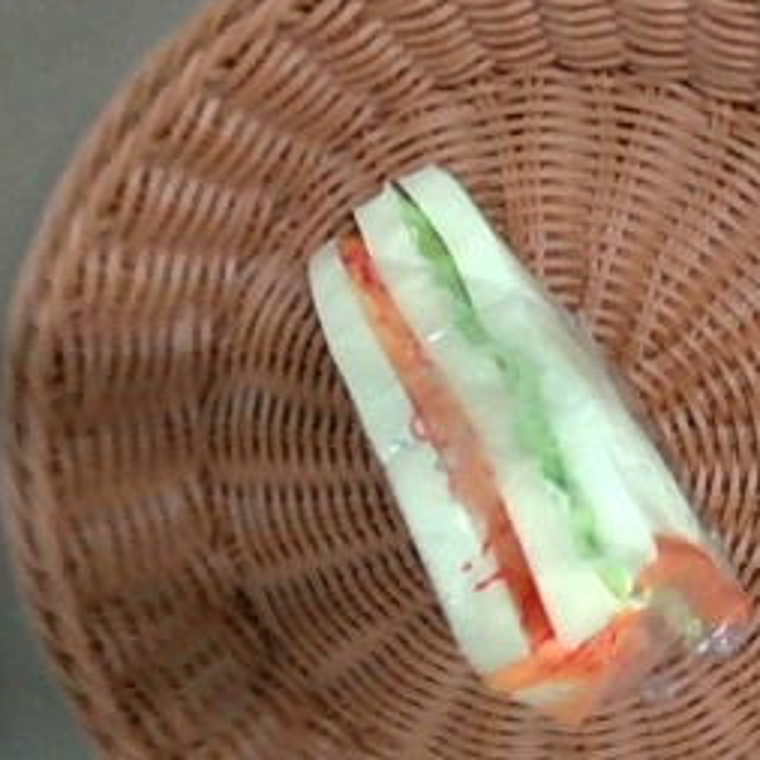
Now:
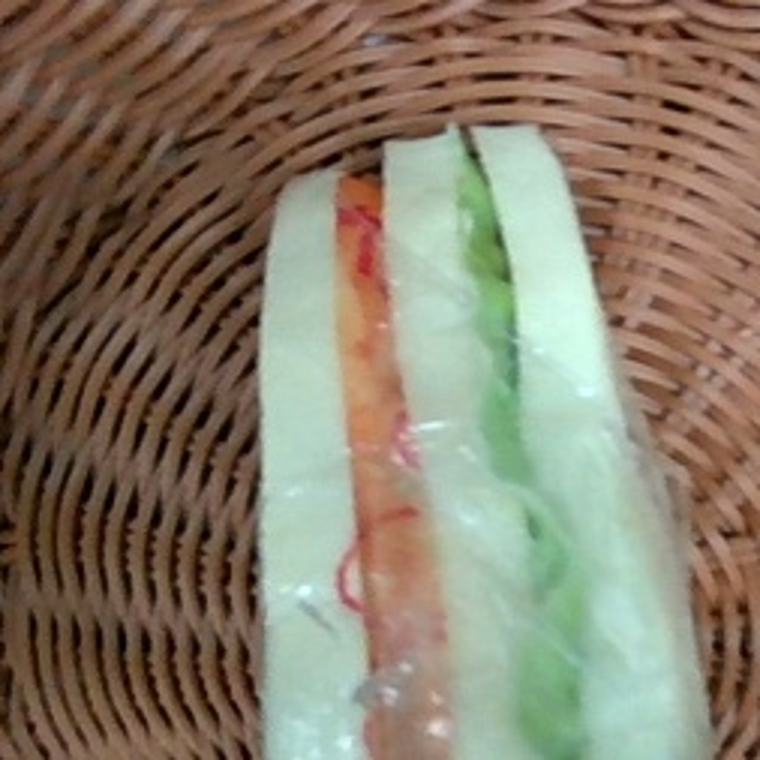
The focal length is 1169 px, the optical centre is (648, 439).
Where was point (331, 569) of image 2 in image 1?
[406, 428]
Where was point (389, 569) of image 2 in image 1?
[437, 418]
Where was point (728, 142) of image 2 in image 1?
[552, 123]
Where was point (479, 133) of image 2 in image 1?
[407, 181]
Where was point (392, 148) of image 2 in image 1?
[357, 211]
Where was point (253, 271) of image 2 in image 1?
[311, 316]
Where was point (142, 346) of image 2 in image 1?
[266, 394]
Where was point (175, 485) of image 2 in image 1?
[319, 470]
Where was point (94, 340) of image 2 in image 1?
[238, 403]
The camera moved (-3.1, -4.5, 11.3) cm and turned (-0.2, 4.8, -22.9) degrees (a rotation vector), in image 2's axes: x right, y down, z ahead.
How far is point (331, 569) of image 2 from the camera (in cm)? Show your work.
In image 1: (406, 428)
Lens distortion: small
Corrected for the turn = (406, 428) rotated by (0.2, -4.8, 22.9) degrees = (329, 309)
Disparity in y = 309 - 569 = -260 px
Pixels from centre = 309 - 439 = -130 px
Depth = (focal length * move down - pixels from centre * move ahead) / disparity = (1169 * (-4.5) - (-130) * 11.3) / (-260) = (-5260.5 - (-1469)) / (-260) = -3791.5 / (-260) = 14.6 cm
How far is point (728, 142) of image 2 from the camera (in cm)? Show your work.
In image 1: (552, 123)
Lens distortion: small
Corrected for the turn = (552, 123) rotated by (0.2, -4.8, 22.9) degrees = (588, 85)
Disparity in x = 588 - 728 = -140 px
Pixels from centre = 588 - 648 = -60 px
Depth = (focal length * move right - pixels from centre * move ahead) / disparity = (1169 * (-3.1) - (-60) * 11.3) / (-140) = (-3623.9 - (-678)) / (-140) = -2945.9 / (-140) = 21.0 cm
